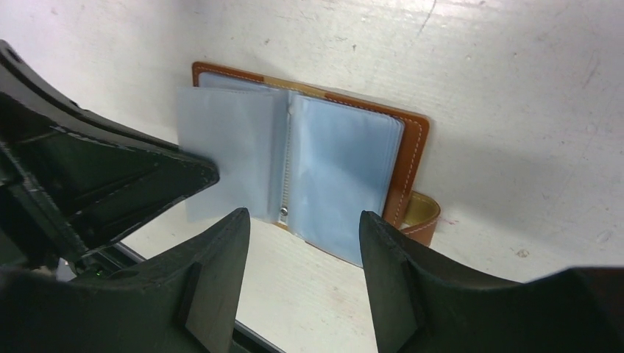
Input: how far sideways is the card holder near (x=308, y=143) from the tool tip
Measure in millimeters. Format: JSON Count right as positive.
Output: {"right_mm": 3}
Input: How far ahead, along the approach direction, is the card holder near (x=308, y=143) from the gripper fingers? Measure in millimeters. Format: JSON
Output: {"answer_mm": 53}
